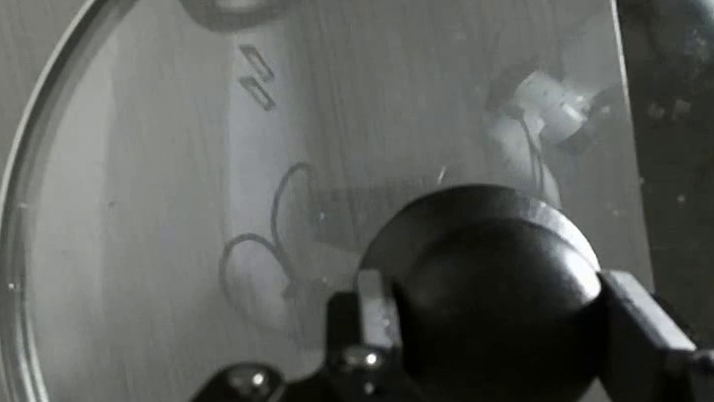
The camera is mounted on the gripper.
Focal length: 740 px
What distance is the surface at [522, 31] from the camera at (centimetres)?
Roughly 21.8 centimetres.
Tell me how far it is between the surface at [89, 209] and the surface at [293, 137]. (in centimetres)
Roughly 6.1 centimetres.
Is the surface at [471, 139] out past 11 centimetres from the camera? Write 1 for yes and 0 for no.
1
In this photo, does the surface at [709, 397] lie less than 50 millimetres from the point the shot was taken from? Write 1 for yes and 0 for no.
0
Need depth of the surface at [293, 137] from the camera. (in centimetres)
Roughly 21.8 centimetres.
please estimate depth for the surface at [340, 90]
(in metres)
Roughly 0.217 metres.
